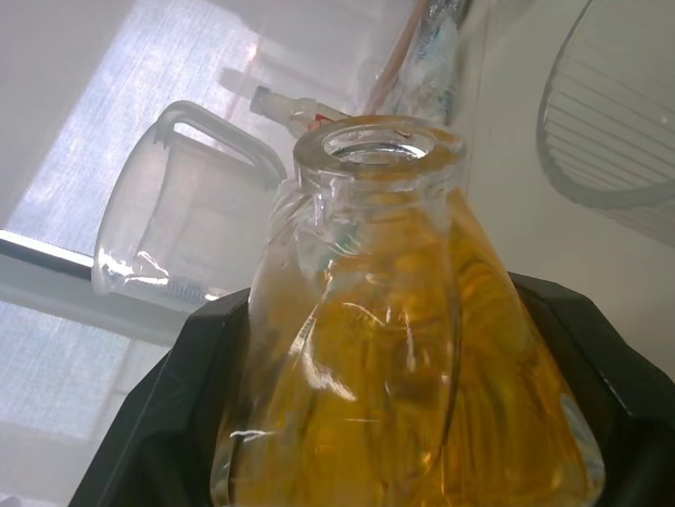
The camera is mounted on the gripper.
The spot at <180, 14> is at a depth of 80.3 centimetres.
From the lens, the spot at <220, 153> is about 39.4 centimetres away.
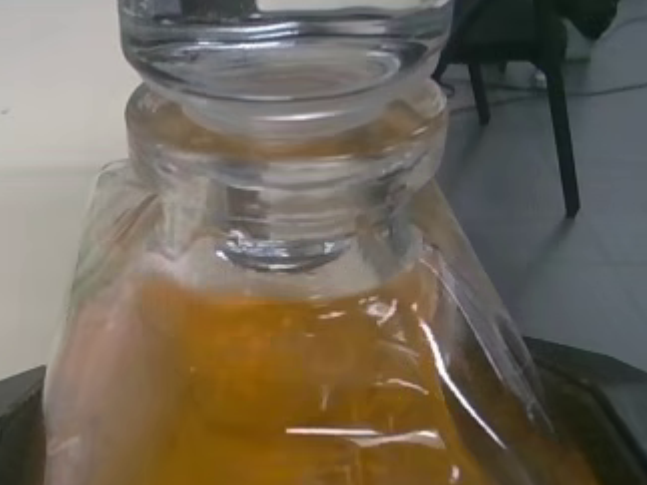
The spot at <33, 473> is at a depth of 6.7 centimetres.
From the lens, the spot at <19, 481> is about 6.5 centimetres away.
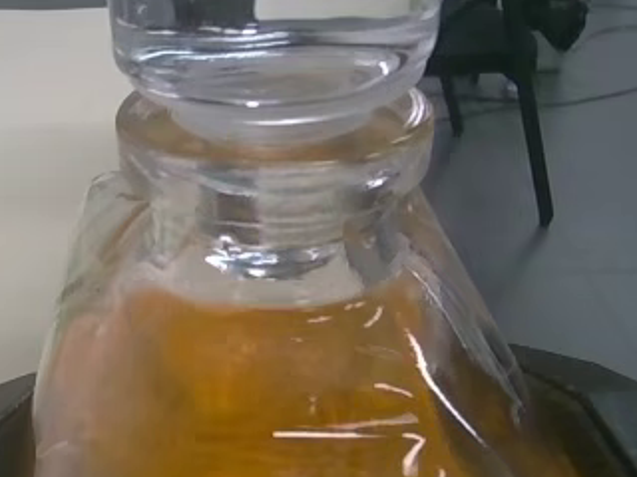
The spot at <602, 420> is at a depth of 7.3 centimetres.
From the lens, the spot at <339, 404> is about 7.6 centimetres away.
